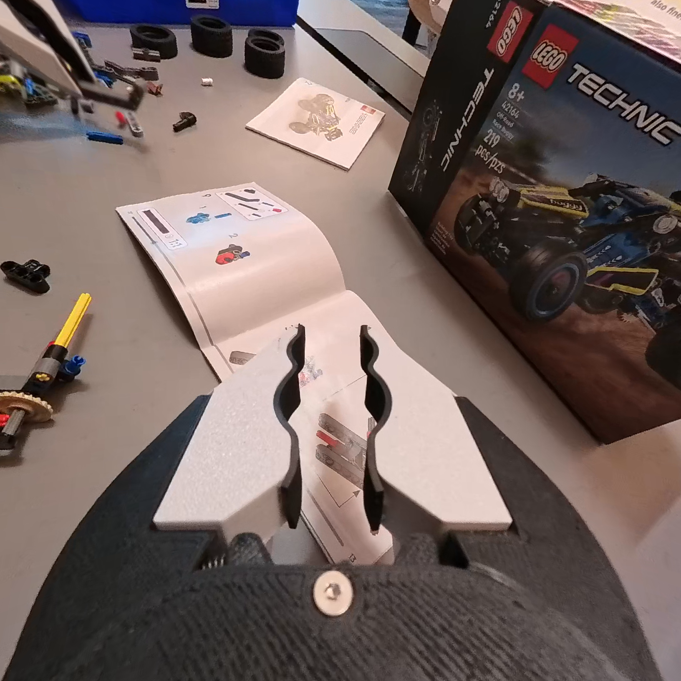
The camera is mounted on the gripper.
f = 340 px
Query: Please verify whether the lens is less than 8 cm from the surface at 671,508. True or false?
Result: False
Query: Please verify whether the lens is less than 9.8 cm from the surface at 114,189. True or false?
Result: False
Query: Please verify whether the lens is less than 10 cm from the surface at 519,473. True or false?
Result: True
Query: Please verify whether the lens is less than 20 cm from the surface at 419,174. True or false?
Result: False
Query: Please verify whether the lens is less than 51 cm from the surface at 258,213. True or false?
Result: True
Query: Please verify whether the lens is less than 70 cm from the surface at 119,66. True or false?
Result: True
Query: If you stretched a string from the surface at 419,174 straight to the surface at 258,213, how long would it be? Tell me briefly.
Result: The surface at 419,174 and the surface at 258,213 are 13.1 cm apart.
